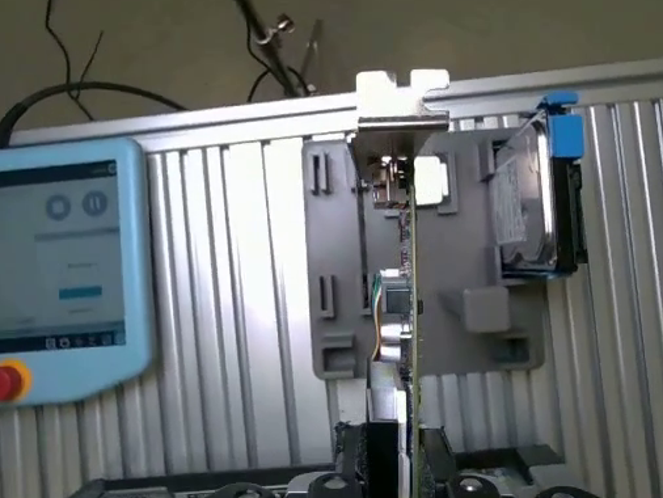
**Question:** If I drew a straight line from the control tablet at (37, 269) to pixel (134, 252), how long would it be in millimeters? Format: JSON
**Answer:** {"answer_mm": 93}

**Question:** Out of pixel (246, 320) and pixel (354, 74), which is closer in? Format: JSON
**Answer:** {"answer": "pixel (246, 320)"}

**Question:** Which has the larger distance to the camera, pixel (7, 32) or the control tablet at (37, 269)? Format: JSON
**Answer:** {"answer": "pixel (7, 32)"}

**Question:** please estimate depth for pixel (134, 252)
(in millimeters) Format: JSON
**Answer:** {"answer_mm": 455}

